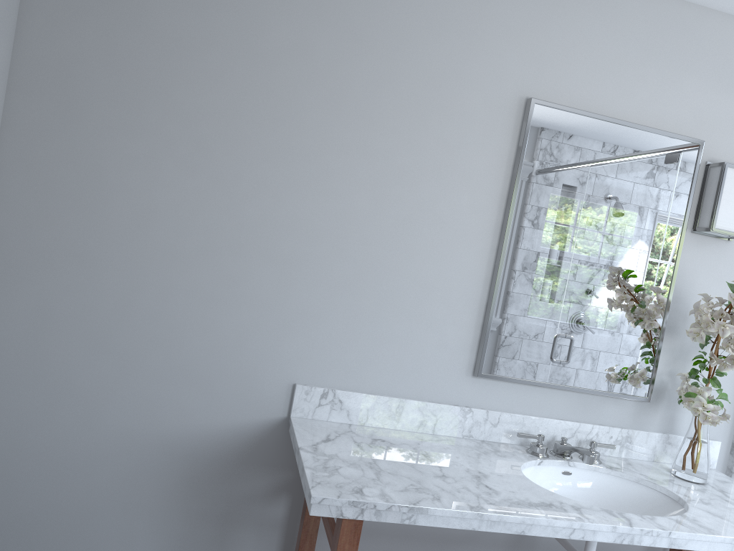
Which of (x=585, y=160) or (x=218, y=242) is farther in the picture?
(x=585, y=160)

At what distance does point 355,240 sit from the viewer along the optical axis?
211cm

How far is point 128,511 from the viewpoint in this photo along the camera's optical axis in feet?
6.70

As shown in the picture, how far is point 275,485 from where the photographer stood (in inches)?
83.9

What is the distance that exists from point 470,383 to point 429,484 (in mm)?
590

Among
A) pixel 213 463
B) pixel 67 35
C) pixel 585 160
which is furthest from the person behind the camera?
pixel 585 160

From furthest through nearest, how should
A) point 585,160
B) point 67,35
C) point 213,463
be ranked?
point 585,160 > point 213,463 > point 67,35

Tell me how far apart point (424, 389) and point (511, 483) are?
468mm

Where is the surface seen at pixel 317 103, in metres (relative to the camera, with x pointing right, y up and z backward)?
(-0.16, 0.55, -2.05)

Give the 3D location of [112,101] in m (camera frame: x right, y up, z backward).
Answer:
(-0.77, 0.53, -1.93)

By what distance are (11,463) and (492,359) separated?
5.18ft

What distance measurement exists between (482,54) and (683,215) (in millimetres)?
945

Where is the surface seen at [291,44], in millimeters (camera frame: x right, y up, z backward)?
(-240, 732, -2020)

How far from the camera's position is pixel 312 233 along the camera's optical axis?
6.84 ft

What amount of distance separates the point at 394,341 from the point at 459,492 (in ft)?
2.00

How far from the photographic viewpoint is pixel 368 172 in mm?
2104

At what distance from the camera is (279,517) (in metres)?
2.14

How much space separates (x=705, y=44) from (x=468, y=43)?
2.98 feet

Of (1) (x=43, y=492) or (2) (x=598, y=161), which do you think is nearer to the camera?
(1) (x=43, y=492)

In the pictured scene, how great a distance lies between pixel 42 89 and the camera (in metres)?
1.89

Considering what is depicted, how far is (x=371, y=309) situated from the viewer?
2.14m

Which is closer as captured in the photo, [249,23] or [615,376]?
[249,23]

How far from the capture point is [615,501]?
2.15m
